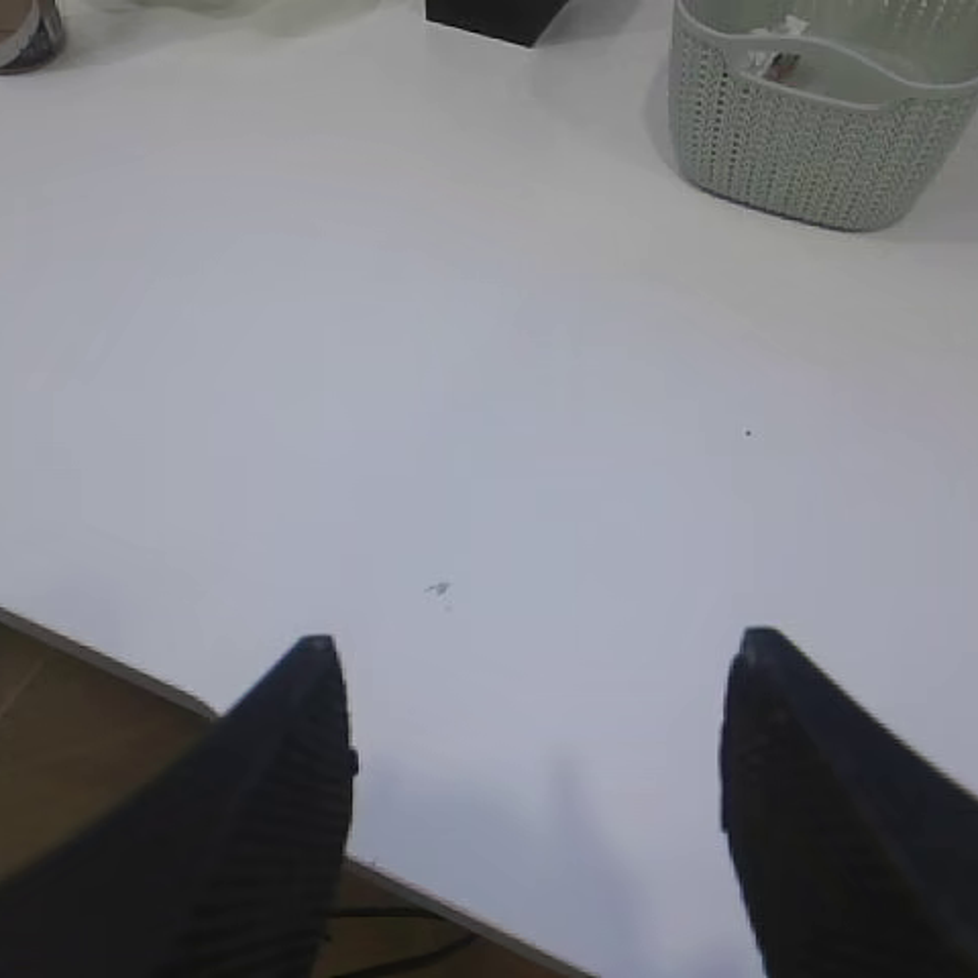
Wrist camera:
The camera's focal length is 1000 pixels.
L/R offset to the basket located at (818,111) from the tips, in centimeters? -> 13.7 centimetres right
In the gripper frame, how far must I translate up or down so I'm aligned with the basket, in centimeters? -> 2.5 centimetres up
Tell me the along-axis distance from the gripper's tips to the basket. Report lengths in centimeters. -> 37.3 centimetres
